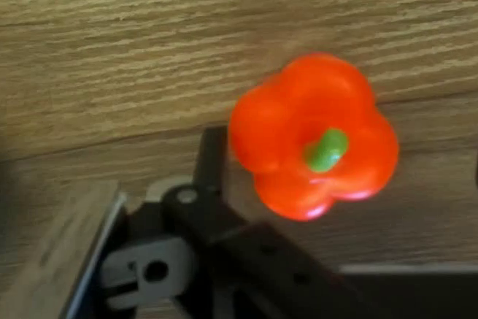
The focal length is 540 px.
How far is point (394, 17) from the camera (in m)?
0.21
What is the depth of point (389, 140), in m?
0.17
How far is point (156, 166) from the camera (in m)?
0.23
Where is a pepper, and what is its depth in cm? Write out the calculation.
Position in the image: (306, 114)
Edges: (277, 73), (344, 200)
Span in the image = sqrt((344 - 277)^2 + (200 - 73)^2) = 144 px
Real span ≈ 4.7 cm
Depth = focal length * real span / span in the image = 540 * 4.7 / 144 = 17.6 cm
